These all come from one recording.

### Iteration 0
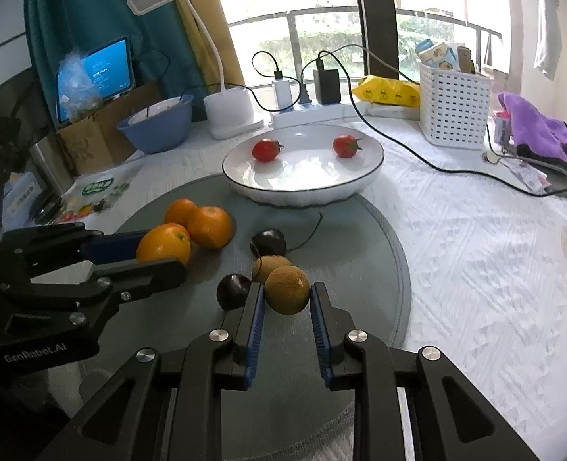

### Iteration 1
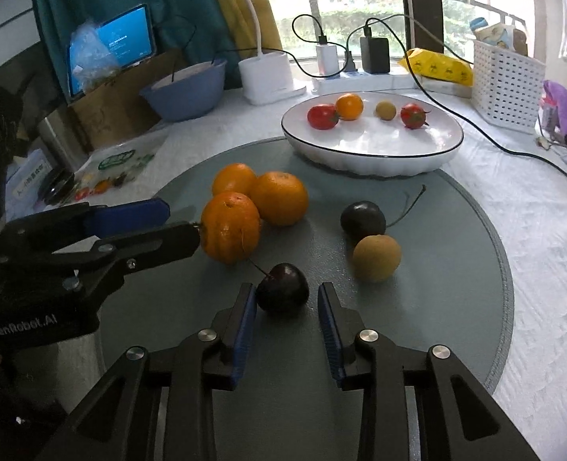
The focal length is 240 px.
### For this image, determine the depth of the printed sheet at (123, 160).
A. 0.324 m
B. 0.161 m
A.

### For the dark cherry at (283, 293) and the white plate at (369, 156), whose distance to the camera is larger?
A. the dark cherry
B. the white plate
B.

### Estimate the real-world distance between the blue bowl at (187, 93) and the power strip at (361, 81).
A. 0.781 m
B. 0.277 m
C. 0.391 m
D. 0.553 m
B.

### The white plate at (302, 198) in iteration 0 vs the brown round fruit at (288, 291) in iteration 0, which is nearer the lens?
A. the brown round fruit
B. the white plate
A.

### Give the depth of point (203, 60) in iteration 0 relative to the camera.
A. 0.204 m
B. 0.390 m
B.

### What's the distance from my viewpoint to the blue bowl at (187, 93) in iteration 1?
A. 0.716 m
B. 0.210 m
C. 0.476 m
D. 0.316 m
D.

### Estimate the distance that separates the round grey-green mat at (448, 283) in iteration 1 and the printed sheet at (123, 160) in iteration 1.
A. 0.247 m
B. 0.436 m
B.

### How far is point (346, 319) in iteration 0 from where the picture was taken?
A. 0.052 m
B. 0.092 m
B.

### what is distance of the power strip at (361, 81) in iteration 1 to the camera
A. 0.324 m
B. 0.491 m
A.

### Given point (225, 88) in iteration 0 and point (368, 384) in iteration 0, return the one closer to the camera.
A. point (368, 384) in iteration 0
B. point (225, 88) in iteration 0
A.

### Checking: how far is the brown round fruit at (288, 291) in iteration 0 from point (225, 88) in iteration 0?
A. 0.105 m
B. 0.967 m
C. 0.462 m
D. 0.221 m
C.

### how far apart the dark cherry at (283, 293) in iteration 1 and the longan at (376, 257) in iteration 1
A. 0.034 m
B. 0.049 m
B.

